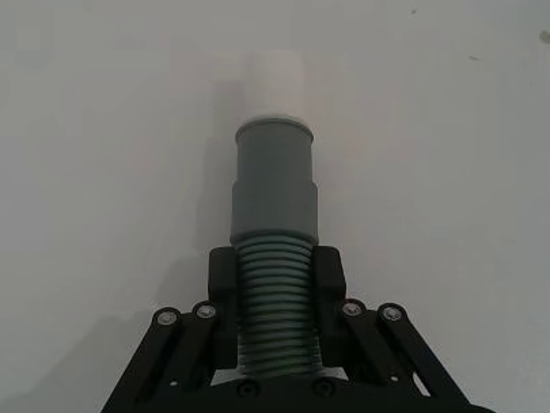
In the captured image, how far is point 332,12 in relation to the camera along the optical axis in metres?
0.230

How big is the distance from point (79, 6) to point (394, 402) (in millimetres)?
210

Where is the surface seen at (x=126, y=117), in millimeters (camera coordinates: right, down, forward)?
(-59, -35, 211)

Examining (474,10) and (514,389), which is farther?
(474,10)

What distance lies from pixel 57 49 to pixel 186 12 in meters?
0.058

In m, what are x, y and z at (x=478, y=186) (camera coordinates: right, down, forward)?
(0.074, -0.007, 0.198)

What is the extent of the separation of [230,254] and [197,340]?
30 millimetres

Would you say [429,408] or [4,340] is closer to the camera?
[429,408]

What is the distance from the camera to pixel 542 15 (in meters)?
0.235

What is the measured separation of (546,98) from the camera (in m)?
0.216

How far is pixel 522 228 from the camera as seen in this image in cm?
19.2

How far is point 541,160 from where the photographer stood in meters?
0.204

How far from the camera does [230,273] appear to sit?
0.515 ft

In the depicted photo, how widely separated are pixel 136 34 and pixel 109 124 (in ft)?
0.149

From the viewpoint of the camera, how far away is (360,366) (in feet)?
0.474

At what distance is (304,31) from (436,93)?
0.197ft

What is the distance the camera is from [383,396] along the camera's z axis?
0.386 ft

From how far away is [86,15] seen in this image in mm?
231

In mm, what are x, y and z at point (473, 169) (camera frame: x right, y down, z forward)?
(73, -14, 200)

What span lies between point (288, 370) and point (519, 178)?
114mm

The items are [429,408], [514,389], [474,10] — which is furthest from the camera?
[474,10]

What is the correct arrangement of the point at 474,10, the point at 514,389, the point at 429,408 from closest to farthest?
the point at 429,408 → the point at 514,389 → the point at 474,10
